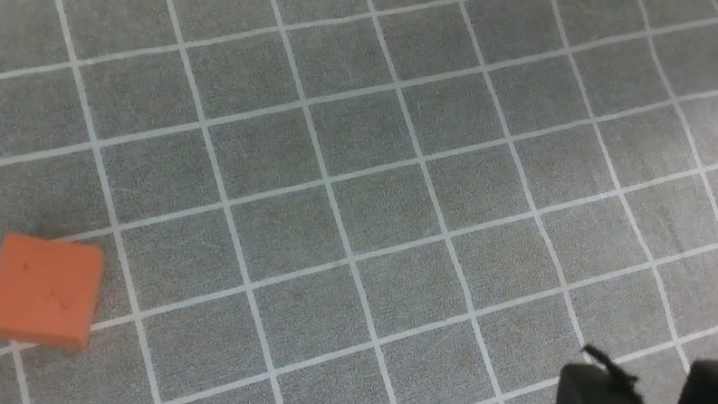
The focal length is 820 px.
Q: Estimate depth: the surface at (x=312, y=42). (Unit: millimeters) Digits only.
A: 403
Q: If you measured from the camera, would the surface at (x=119, y=264) or the surface at (x=443, y=123) be closer?
A: surface at (x=119, y=264)
Q: Tell me the distance from the camera to the surface at (x=205, y=213). (Unit: millimeters) Digits only.
A: 363
Q: From the camera's point of view, is the surface at (x=244, y=394) more than 100 millimetres away?
A: Yes.
Q: What depth does the camera see the surface at (x=216, y=188) at, in millimeters? Digits only.
A: 368
Q: Depth of the surface at (x=712, y=389) from the viewer, in millimeters? Digits only.
A: 107
